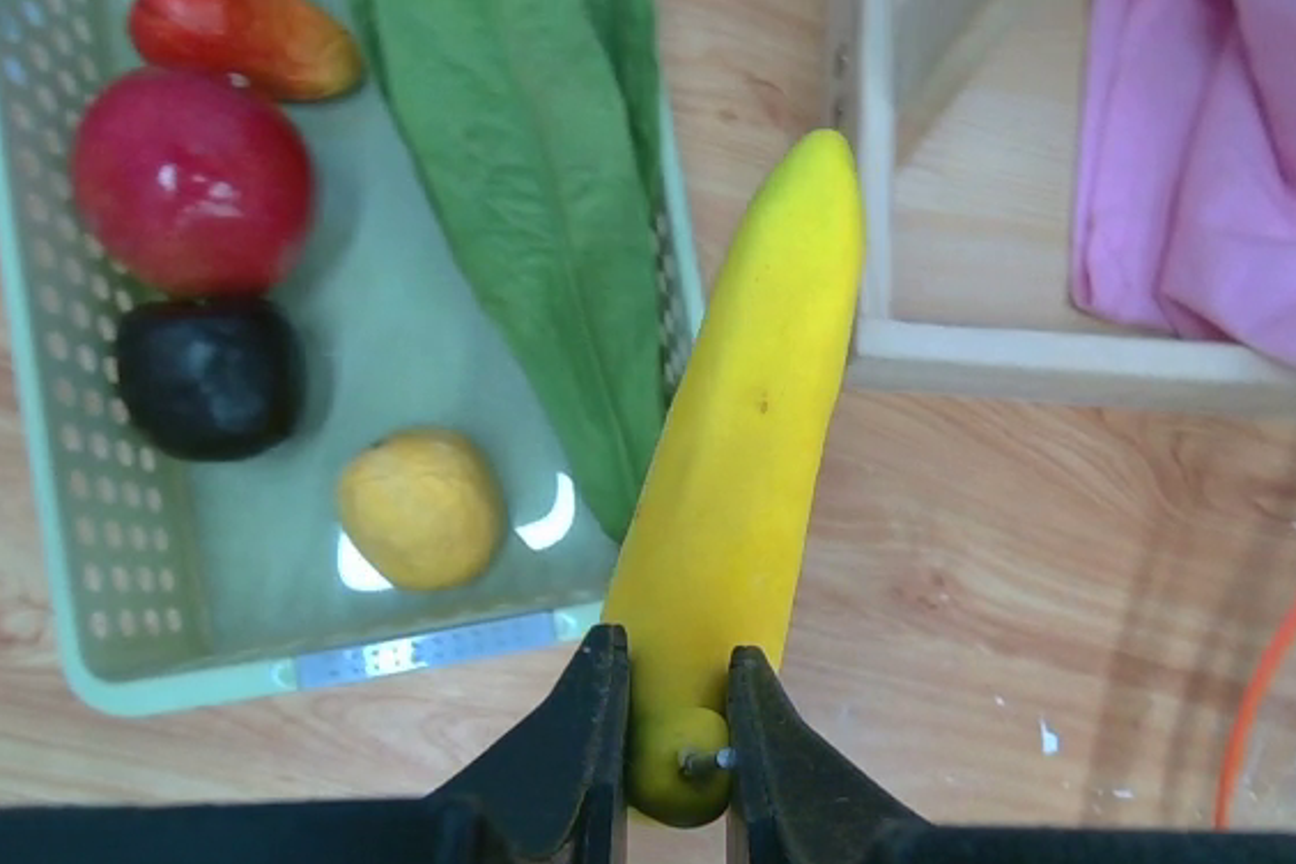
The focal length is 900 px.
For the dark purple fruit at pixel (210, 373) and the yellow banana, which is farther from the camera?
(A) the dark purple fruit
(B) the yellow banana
A
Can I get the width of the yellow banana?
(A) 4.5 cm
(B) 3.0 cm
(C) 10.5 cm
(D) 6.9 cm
B
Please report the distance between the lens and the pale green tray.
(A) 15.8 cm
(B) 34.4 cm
B
